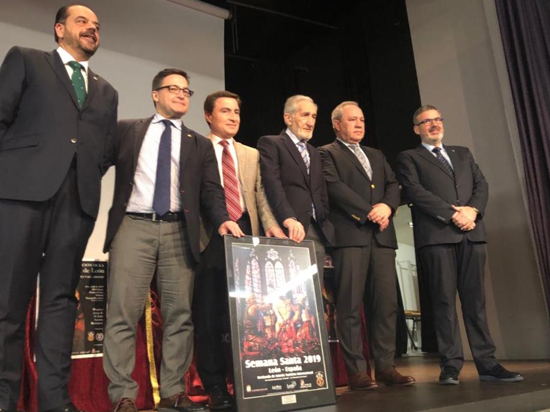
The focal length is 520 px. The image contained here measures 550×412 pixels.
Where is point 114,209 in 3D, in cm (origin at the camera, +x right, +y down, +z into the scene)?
(-69, 2, 226)

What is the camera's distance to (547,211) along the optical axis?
4015 millimetres

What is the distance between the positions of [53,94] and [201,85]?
3773mm

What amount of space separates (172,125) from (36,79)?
664 millimetres

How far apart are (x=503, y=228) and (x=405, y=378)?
211cm

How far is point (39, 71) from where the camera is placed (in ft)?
6.77

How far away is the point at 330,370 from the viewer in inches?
92.1

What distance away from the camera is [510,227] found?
4328 millimetres

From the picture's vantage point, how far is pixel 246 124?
9.09 metres

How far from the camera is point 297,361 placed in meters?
2.25

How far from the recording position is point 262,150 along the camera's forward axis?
2883mm

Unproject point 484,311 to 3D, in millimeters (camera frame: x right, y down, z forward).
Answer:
(1157, 581, 2894)

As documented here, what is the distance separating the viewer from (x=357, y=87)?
770 cm

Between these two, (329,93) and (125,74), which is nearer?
(125,74)

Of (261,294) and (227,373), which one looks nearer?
(261,294)

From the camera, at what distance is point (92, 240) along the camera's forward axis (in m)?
4.67

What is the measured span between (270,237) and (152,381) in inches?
40.6

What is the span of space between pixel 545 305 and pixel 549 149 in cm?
122

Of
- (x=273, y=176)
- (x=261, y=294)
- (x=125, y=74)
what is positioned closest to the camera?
(x=261, y=294)

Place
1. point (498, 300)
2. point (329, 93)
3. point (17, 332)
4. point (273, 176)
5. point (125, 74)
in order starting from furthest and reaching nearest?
point (329, 93) > point (125, 74) > point (498, 300) > point (273, 176) > point (17, 332)

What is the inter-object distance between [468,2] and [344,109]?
250 cm

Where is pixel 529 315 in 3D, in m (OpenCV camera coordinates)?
(2.04, 0.88, 4.19)

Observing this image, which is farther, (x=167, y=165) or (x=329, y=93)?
(x=329, y=93)
